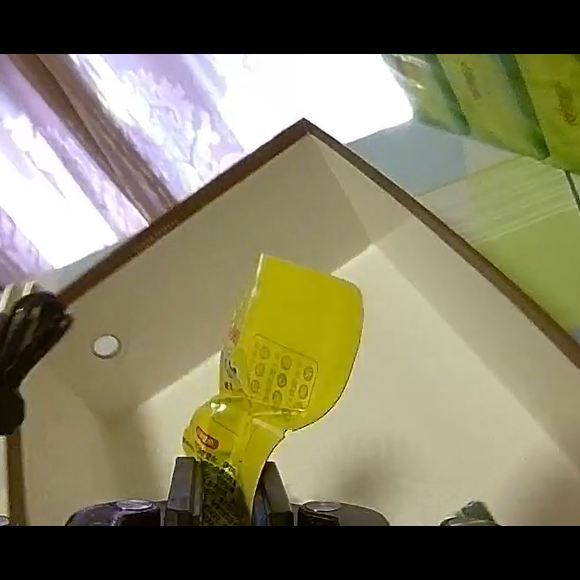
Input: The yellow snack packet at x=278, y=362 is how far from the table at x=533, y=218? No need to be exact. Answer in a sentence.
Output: Between the table at x=533, y=218 and the yellow snack packet at x=278, y=362, the distance is 355 mm.
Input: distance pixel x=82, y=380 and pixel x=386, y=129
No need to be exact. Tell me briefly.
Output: As the crow flies, pixel x=82, y=380 to pixel x=386, y=129 is 343 mm.
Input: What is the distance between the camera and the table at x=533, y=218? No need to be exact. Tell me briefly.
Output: The table at x=533, y=218 sits 426 mm from the camera.
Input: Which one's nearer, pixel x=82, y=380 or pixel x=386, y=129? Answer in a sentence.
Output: Pixel x=82, y=380 and pixel x=386, y=129 differ in depth, and the closer of them is pixel x=82, y=380.
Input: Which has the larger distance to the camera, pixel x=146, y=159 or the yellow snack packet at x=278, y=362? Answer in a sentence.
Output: Ranking pixel x=146, y=159 and the yellow snack packet at x=278, y=362 by depth, the farther comes out as pixel x=146, y=159.
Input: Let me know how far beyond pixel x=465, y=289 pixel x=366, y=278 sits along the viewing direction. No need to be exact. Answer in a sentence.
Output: Measured from the camera, pixel x=366, y=278 sits behind pixel x=465, y=289 by 151 mm.
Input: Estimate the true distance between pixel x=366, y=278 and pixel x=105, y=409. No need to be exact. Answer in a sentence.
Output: Taking depth into account, pixel x=366, y=278 and pixel x=105, y=409 are 213 mm apart.
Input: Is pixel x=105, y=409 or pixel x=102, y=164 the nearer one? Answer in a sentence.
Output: Between pixel x=105, y=409 and pixel x=102, y=164, the lens is nearest to pixel x=105, y=409.
